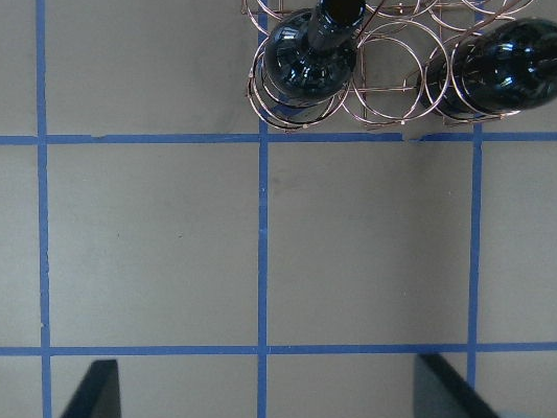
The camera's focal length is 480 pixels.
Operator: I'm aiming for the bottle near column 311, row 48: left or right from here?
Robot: right
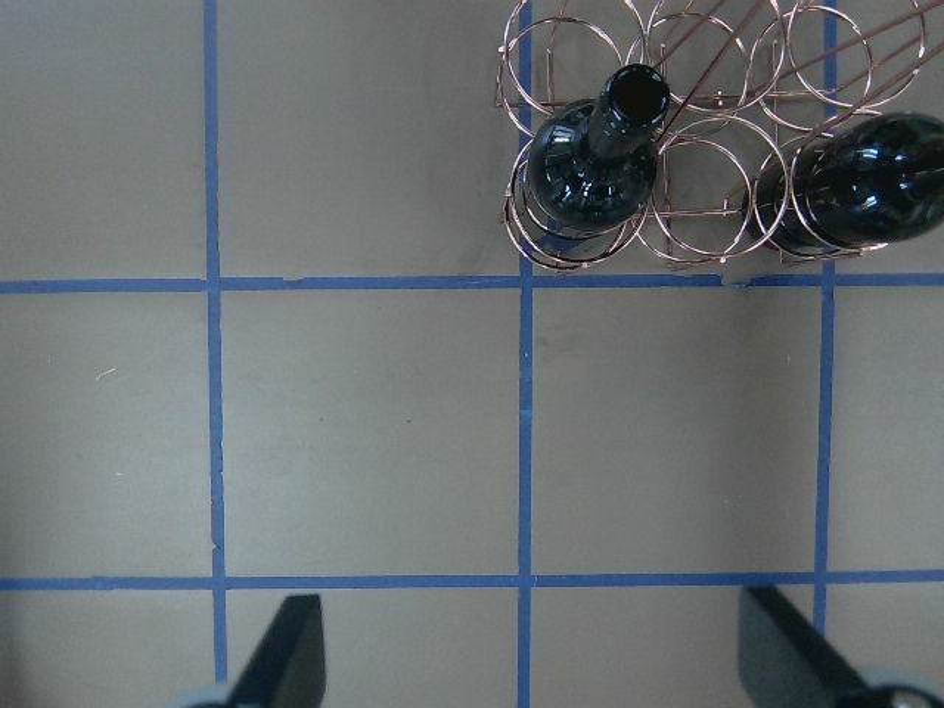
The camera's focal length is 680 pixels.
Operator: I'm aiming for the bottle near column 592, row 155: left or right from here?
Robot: right
